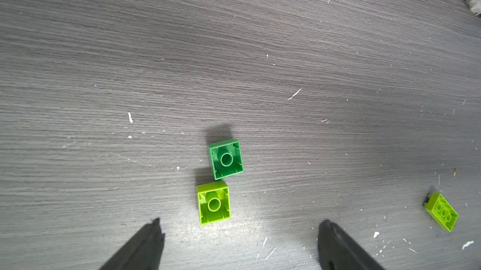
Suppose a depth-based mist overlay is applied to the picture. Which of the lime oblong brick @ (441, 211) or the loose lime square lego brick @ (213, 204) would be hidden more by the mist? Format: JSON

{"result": "the lime oblong brick"}

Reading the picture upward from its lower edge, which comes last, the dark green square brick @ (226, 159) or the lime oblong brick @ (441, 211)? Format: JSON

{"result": "the dark green square brick"}

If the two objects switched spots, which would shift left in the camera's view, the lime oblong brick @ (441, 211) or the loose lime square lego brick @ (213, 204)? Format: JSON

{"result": "the lime oblong brick"}

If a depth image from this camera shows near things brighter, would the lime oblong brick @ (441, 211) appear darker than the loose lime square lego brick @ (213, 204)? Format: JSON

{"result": "yes"}

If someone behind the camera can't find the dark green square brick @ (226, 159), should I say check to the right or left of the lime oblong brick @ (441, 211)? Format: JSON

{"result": "left"}

